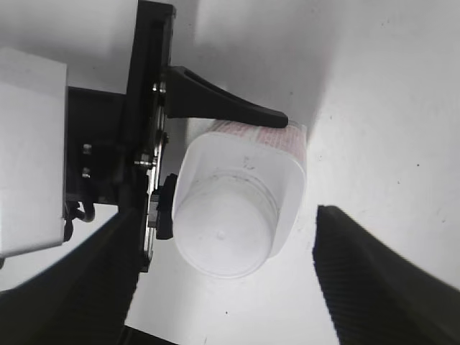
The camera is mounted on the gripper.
Operator: Do you know how far the fingertips are from the bottle?
Robot: 18 mm
Operator: How much more forward travel do the fingers need to be level with the white cap?
Robot: 7 mm
